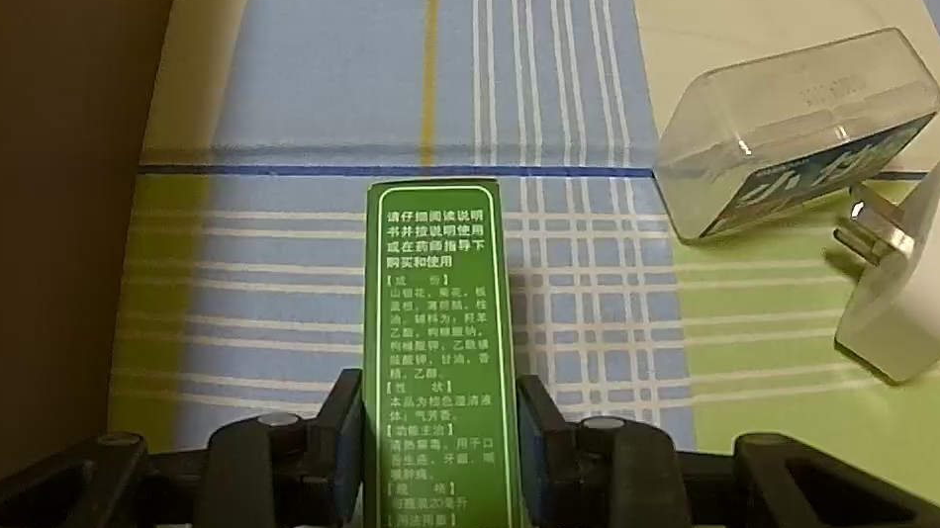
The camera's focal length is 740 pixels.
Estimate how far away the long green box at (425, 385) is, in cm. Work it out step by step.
Real size ≈ 2.8 cm
Edges: (364, 385), (514, 385)
Size in the image = 514 − 364 = 150 px
Distance from the camera = focal length × real size ÷ size in the image = 740 × 2.8 ÷ 150 = 13.8 cm
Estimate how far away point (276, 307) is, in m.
0.208
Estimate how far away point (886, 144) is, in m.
0.192
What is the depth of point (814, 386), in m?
0.198
